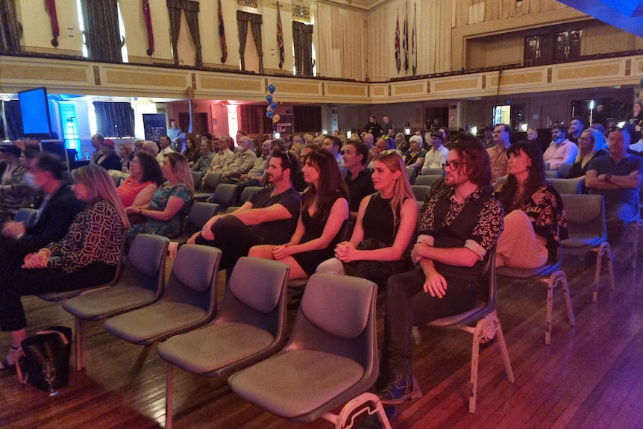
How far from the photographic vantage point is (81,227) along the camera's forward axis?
279 cm

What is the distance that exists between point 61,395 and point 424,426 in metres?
1.86

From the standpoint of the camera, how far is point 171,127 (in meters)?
13.3

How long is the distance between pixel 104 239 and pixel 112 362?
0.74 m

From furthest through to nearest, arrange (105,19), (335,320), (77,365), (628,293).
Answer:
1. (105,19)
2. (628,293)
3. (77,365)
4. (335,320)

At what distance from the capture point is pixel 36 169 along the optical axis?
3002mm

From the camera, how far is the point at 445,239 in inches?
90.2

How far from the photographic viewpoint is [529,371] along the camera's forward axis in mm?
2439

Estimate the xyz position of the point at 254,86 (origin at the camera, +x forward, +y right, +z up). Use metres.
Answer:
(13.61, -2.00, 3.85)

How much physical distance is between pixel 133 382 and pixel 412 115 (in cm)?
1679

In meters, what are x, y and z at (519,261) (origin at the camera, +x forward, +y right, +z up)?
(2.71, 1.18, -0.28)

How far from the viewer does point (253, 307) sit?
209 cm

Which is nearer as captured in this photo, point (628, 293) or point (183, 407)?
point (183, 407)

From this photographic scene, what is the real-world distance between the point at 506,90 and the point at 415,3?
558cm

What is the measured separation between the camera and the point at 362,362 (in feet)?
5.66

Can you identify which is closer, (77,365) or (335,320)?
(335,320)

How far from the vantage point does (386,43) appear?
1769cm

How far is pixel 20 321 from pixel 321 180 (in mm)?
1915

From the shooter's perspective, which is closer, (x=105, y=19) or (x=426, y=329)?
(x=426, y=329)

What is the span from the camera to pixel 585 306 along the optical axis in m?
3.29

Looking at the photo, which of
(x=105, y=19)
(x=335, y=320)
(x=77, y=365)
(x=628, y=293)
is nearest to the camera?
(x=335, y=320)

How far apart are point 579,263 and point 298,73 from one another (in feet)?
44.0

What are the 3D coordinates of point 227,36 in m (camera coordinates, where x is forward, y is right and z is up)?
(14.27, -2.97, 5.59)
